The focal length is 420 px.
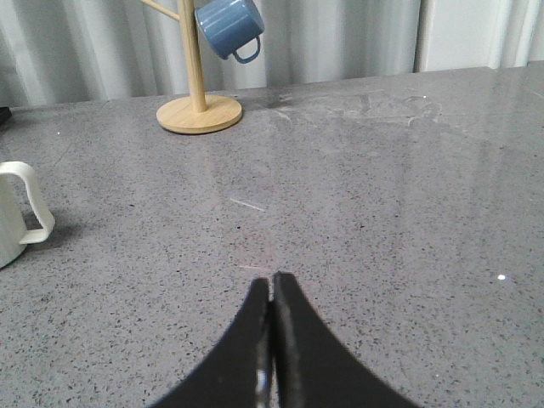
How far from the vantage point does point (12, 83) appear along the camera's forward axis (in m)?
0.72

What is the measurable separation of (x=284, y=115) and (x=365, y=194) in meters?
0.24

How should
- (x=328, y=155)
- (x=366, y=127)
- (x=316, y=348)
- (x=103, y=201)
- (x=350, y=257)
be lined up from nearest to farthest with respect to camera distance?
(x=316, y=348) < (x=350, y=257) < (x=103, y=201) < (x=328, y=155) < (x=366, y=127)

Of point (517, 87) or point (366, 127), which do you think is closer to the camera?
point (366, 127)

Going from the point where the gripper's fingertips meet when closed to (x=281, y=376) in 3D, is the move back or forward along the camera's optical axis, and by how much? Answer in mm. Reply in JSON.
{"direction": "back", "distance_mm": 27}

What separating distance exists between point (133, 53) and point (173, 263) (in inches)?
19.52

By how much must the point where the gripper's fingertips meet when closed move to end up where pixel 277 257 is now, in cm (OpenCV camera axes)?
(0.4, 2.2, 23.5)

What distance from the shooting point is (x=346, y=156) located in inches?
19.61

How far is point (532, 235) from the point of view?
1.172ft

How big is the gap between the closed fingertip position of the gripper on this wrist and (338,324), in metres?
0.19

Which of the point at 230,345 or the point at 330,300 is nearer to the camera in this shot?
the point at 230,345

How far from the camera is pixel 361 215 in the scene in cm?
39.6

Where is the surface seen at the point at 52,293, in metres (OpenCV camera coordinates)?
(-0.171, 0.078, 0.333)

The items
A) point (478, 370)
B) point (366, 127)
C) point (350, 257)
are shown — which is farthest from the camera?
point (366, 127)

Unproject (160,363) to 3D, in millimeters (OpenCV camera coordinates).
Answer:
(-71, 109, 273)

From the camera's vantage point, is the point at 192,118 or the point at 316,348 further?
the point at 192,118

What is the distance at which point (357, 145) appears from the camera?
0.52m

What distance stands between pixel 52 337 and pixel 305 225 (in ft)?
0.72

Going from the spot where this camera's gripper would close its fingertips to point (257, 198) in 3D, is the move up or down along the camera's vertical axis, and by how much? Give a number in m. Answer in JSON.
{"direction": "up", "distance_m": 0.028}

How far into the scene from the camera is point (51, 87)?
0.73 metres

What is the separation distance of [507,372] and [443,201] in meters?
0.19

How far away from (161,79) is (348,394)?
749 mm

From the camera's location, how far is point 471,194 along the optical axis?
41.5cm

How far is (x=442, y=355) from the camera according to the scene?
26.5cm

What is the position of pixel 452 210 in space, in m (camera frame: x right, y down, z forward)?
(0.171, 0.015, 0.394)

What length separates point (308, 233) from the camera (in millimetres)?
377

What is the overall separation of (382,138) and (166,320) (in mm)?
355
